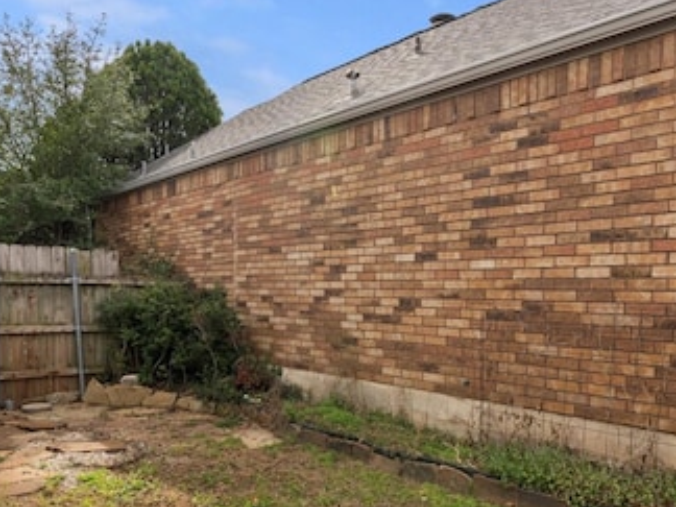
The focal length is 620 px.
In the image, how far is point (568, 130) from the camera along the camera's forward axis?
14.5 feet

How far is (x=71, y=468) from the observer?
4.83 m

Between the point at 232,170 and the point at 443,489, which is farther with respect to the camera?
the point at 232,170

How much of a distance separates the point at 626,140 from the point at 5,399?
7121 millimetres

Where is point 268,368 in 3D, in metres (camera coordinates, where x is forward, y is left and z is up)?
(7.09, 0.80, -1.32)

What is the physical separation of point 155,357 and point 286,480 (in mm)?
3970

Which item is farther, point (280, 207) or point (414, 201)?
point (280, 207)

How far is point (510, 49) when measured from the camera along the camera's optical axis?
15.8 ft

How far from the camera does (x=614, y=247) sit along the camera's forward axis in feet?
13.5

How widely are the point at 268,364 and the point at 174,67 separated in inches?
564

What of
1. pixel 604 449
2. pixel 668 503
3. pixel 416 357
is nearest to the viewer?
pixel 668 503

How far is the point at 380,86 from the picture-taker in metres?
6.69

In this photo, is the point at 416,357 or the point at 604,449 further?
the point at 416,357

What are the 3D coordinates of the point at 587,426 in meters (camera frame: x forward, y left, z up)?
(4.15, -1.71, -1.19)

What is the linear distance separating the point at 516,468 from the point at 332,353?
273 cm

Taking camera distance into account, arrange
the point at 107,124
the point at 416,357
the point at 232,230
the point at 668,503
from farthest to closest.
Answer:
1. the point at 107,124
2. the point at 232,230
3. the point at 416,357
4. the point at 668,503

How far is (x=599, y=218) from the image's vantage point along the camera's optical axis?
13.8 feet

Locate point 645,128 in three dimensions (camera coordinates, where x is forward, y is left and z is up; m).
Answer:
(4.01, -1.98, 0.80)

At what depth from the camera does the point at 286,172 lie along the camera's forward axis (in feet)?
23.3

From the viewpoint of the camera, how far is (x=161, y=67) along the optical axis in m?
18.9

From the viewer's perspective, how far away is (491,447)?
4.56 metres

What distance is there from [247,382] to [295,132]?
2827mm

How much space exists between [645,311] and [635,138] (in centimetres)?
113
